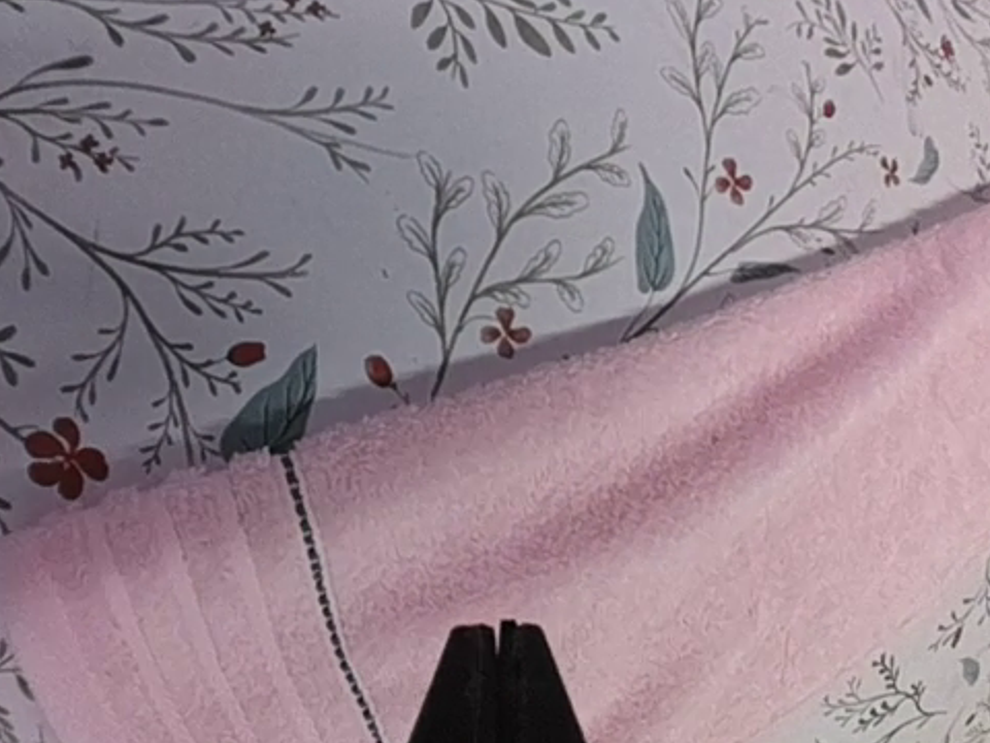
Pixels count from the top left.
Q1. Approach-axis distance from fingertips to the pink towel at (722, 502), please.
1: 26.0 cm
2: 17.7 cm
3: 8.2 cm
4: 12.0 cm
A1. 3: 8.2 cm

Q2. left shift needed to align gripper with the pink towel at (722, 502)?
1: Yes
2: No
A2. 2: No

